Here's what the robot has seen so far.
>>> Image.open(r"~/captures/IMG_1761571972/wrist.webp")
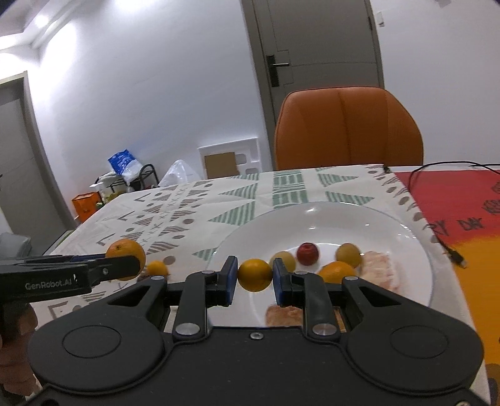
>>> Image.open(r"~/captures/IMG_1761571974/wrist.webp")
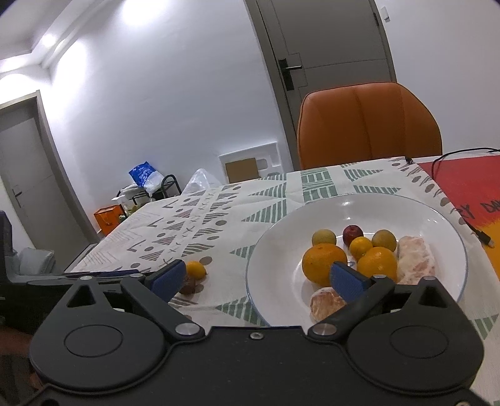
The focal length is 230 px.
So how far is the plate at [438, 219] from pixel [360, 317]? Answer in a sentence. The 3D distance between the plate at [438, 219] and pixel [360, 317] comes to 7.9 inches.
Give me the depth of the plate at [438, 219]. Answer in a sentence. The plate at [438, 219] appears at a camera distance of 7.3 inches.
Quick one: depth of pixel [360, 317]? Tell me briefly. Looking through the camera, pixel [360, 317] is about 2.4 inches away.
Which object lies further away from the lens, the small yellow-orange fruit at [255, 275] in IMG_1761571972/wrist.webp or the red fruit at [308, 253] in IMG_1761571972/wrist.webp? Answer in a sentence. Between the red fruit at [308, 253] in IMG_1761571972/wrist.webp and the small yellow-orange fruit at [255, 275] in IMG_1761571972/wrist.webp, the one that lies farther from the camera is the red fruit.
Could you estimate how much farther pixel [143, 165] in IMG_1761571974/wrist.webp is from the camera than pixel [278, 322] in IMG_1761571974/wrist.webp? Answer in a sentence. Along the viewing axis, pixel [143, 165] in IMG_1761571974/wrist.webp lies beyond pixel [278, 322] in IMG_1761571974/wrist.webp by 67.9 inches.
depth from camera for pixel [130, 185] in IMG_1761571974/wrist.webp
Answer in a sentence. From the look of it, pixel [130, 185] in IMG_1761571974/wrist.webp is 76.5 inches from the camera.
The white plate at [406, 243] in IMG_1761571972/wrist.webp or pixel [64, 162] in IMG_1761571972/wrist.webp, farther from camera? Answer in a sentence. Of the white plate at [406, 243] in IMG_1761571972/wrist.webp and pixel [64, 162] in IMG_1761571972/wrist.webp, the one with the larger depth is pixel [64, 162] in IMG_1761571972/wrist.webp.
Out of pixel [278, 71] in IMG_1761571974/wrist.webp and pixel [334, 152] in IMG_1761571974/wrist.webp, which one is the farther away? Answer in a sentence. Given pixel [278, 71] in IMG_1761571974/wrist.webp and pixel [334, 152] in IMG_1761571974/wrist.webp, the farther one from the lens is pixel [278, 71] in IMG_1761571974/wrist.webp.
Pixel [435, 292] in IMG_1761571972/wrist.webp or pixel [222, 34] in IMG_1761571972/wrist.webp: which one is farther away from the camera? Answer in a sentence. Out of pixel [435, 292] in IMG_1761571972/wrist.webp and pixel [222, 34] in IMG_1761571972/wrist.webp, the one further from the camera is pixel [222, 34] in IMG_1761571972/wrist.webp.
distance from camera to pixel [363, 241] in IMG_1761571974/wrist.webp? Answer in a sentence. The distance from the camera to pixel [363, 241] in IMG_1761571974/wrist.webp is 8.3 inches.
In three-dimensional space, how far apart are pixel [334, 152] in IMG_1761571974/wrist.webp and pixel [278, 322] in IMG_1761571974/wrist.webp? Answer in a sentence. Pixel [334, 152] in IMG_1761571974/wrist.webp and pixel [278, 322] in IMG_1761571974/wrist.webp sit about 23.1 inches from each other.
